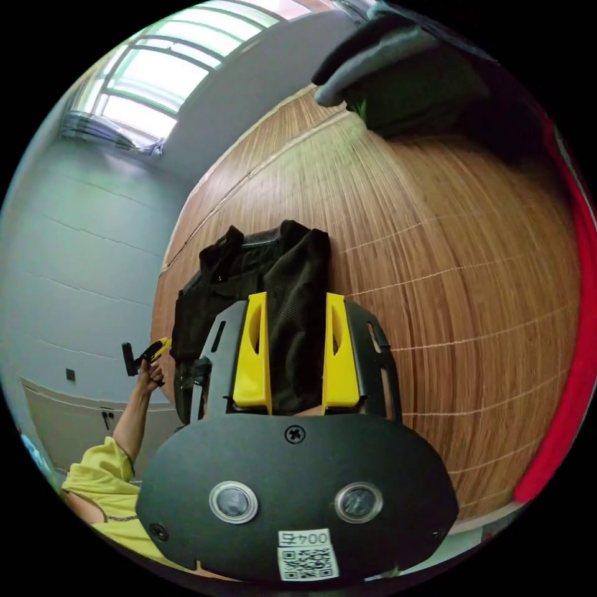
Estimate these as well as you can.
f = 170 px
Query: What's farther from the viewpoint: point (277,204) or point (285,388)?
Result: Point (277,204).
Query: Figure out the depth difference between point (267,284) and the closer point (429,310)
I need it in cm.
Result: 13.4 cm.
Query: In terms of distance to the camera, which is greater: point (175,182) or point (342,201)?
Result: Point (175,182).
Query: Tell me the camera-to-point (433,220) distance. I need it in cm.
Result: 15.6 cm.
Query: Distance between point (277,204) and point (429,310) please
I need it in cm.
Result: 37.0 cm.
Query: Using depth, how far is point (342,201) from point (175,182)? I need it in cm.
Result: 255.7 cm.
